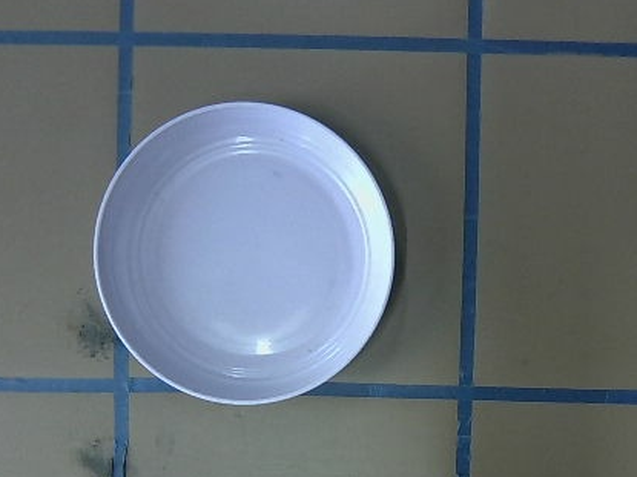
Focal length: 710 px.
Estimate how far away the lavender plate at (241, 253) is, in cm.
46.4
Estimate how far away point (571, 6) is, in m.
0.484
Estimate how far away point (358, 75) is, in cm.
48.6
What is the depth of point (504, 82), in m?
0.486
